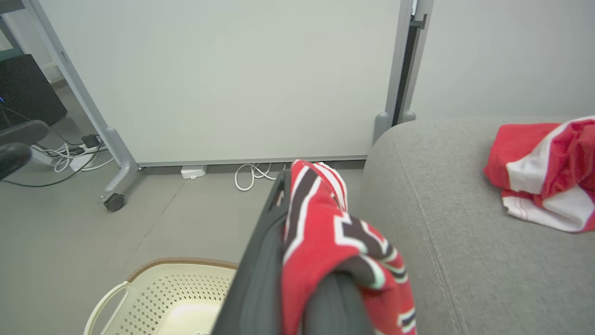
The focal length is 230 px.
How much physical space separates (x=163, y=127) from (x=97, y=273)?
1.573ft

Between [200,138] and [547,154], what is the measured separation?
0.838 m

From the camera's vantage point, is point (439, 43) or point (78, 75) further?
point (78, 75)

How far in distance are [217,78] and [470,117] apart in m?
0.638

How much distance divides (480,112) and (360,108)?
0.367m

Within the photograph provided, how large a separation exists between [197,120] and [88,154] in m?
0.802

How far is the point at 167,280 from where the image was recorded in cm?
47.5

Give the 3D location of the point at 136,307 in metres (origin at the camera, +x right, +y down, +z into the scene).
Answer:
(-0.316, 0.281, 0.436)

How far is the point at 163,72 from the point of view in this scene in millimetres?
665

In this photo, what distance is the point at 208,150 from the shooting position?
0.836 m

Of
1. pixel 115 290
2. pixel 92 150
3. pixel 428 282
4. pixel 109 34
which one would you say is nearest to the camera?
pixel 428 282

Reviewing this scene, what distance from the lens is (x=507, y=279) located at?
18.7cm

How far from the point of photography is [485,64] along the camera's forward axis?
59.0 centimetres

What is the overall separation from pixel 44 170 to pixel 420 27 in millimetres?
1676

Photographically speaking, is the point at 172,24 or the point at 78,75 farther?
the point at 78,75

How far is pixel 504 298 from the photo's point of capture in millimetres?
178

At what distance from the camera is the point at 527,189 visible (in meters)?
0.220

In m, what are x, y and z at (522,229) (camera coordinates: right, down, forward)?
(0.227, 0.062, 0.214)

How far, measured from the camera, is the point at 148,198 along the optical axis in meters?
0.839

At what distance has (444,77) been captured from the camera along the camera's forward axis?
0.622m

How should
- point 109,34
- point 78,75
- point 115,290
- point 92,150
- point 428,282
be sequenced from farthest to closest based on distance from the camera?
point 92,150 → point 78,75 → point 109,34 → point 115,290 → point 428,282

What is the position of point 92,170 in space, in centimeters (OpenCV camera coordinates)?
(-94.0, 1.8, 102.3)

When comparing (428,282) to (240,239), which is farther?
(240,239)
